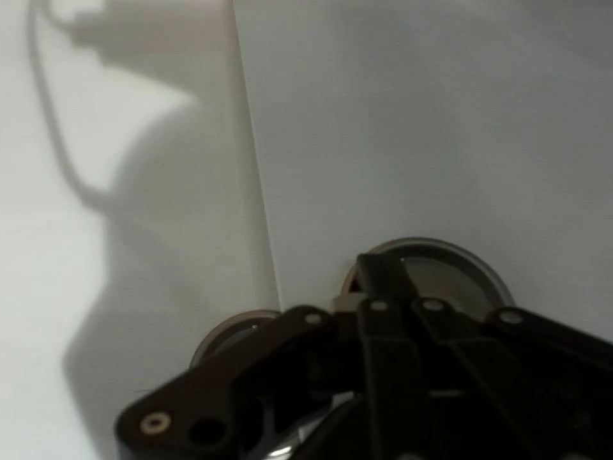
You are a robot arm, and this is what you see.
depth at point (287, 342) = 4 in
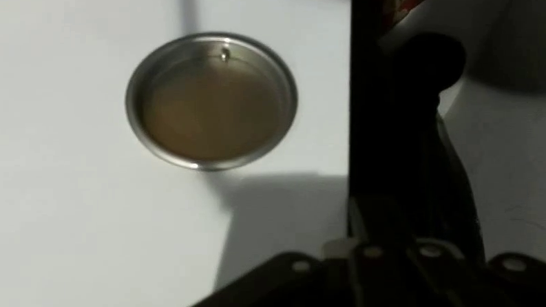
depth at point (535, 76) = 25 in
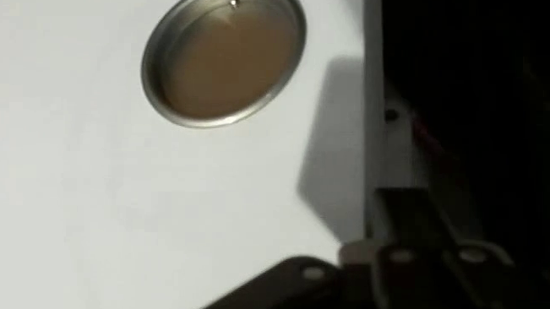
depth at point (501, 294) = 4 in
